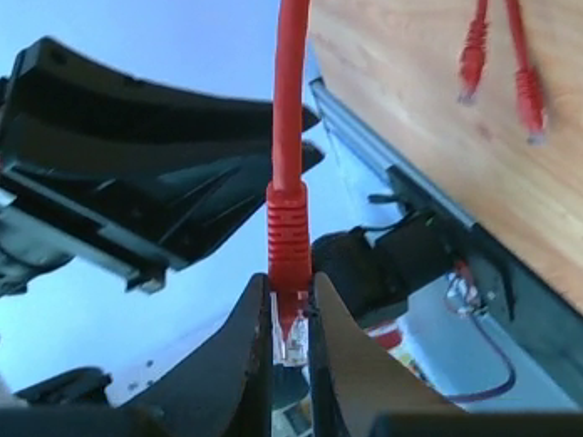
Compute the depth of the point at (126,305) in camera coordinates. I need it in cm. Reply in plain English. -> The z-distance from the camera to the point at (126,305) is 92.1 centimetres.
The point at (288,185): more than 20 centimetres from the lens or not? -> No.
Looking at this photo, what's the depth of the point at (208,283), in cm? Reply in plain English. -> The point at (208,283) appears at a camera distance of 95.1 centimetres.
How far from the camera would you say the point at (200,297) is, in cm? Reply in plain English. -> Seen from the camera, the point at (200,297) lies at a depth of 95.9 centimetres.
